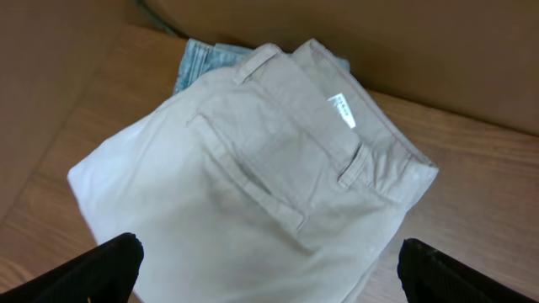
Q1. If this shot were displayed unmirrored, unlike a selfie preview, is the denim at pixel 205,58 on the right or left of the white label at pixel 338,100?
A1. Left.

Q2. If the picture were gradually cropped from its left side, which of the white label at pixel 338,100 or the denim at pixel 205,58 would survive longer?
A2. The white label.

